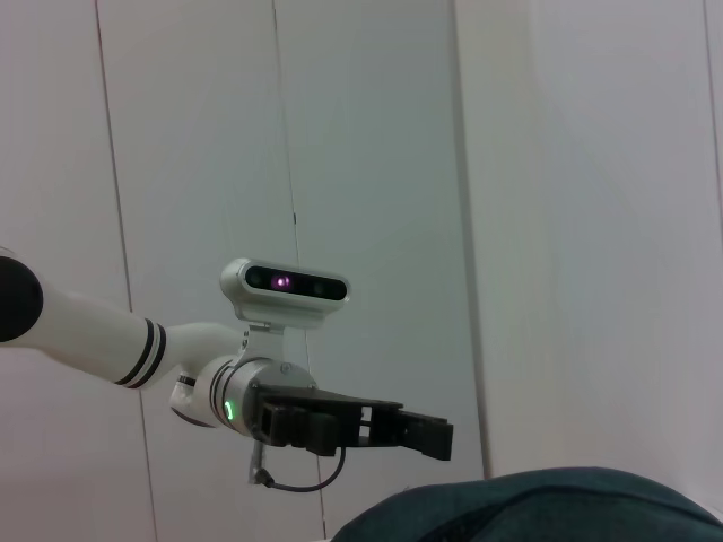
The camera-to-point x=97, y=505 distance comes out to 1.36m.
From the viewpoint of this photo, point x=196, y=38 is 1.36m away.
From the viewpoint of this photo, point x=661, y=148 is 0.72m away.
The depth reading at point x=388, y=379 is 1.39m.
